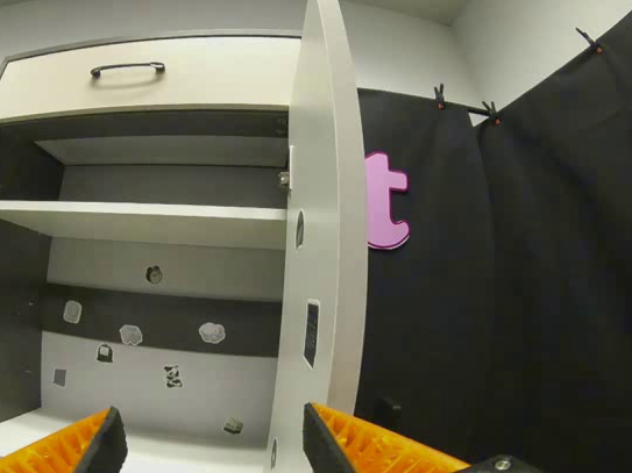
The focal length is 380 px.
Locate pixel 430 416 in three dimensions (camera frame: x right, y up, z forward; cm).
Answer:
(27.5, -42.6, 69.5)

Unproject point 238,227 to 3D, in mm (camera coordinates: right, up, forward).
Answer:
(-90, 12, 423)

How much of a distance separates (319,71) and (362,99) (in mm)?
779

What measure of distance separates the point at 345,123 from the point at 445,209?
0.739m

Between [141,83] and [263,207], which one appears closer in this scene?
[141,83]

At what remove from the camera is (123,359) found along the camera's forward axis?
528mm

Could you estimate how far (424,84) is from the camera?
1.568 m

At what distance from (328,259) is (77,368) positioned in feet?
1.915

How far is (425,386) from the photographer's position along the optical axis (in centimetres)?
71.2

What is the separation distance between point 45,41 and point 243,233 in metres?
1.752

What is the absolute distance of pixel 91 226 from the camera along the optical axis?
0.440m

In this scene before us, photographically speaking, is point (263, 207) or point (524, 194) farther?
point (524, 194)

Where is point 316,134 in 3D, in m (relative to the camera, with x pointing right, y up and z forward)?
(0.002, 0.070, 0.220)

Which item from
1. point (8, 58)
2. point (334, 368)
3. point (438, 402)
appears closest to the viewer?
point (334, 368)

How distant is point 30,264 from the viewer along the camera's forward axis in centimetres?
47.6

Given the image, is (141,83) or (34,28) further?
(34,28)

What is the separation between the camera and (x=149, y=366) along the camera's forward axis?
535 mm

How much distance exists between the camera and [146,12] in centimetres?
138.1

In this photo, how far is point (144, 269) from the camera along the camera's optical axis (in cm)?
56.3

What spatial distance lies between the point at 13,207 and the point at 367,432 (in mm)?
478

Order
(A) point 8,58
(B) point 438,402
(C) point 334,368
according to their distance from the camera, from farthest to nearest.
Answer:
(B) point 438,402, (A) point 8,58, (C) point 334,368

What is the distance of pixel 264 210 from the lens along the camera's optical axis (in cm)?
38.3

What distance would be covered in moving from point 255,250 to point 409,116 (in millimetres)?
611
